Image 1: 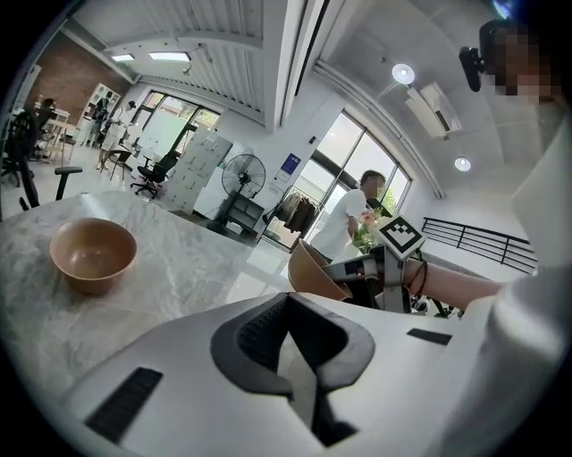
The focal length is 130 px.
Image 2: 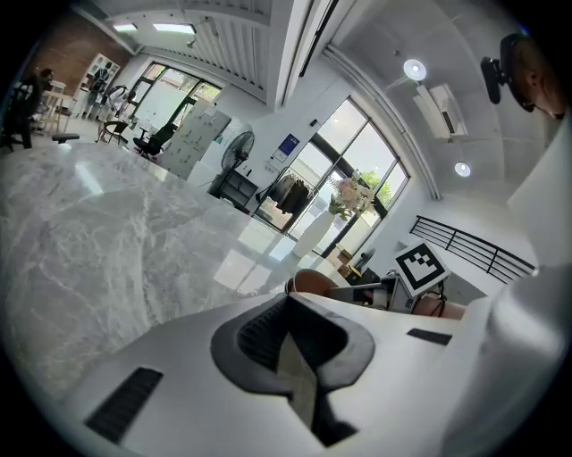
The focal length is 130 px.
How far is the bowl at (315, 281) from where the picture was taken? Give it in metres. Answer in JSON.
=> {"value_m": 0.24}
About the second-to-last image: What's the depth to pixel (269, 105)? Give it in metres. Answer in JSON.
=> {"value_m": 1.84}
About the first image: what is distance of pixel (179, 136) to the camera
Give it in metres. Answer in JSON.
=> {"value_m": 2.66}
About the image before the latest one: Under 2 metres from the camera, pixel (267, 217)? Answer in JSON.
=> {"value": false}
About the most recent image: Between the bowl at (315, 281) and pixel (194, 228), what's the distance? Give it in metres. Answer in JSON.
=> {"value_m": 0.26}
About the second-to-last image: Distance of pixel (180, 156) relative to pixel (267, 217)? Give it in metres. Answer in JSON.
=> {"value_m": 2.37}
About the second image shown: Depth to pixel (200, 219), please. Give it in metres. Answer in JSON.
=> {"value_m": 0.29}
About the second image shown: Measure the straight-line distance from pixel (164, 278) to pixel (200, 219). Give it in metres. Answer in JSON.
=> {"value_m": 0.19}
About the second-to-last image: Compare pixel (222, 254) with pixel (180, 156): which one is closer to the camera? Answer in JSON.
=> {"value": "pixel (222, 254)"}
